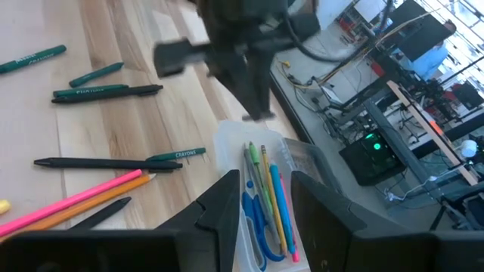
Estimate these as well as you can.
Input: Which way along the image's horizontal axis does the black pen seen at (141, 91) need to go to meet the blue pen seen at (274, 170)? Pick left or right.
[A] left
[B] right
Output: B
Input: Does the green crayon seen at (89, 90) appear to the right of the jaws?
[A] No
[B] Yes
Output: A
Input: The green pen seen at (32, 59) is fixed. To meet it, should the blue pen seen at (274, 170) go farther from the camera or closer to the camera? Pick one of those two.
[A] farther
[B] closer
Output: B
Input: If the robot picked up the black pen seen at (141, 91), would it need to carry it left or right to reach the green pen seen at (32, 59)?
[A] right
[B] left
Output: B
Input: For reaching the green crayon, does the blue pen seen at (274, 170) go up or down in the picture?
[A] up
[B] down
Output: A
